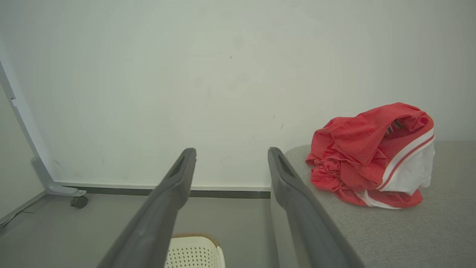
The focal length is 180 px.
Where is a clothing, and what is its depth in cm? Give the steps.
Location: (371, 156)
Endpoints: (363, 205), (376, 107)
Size in the image = √((376 − 363)² + (205 − 107)²) = 99 px
True size ≈ 16.3 cm
Depth = focal length × true size ÷ size in the image = 180 × 16.3 ÷ 99 = 29.6 cm
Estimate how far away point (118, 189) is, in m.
0.859
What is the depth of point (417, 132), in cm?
25.7
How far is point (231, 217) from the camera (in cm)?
73.6
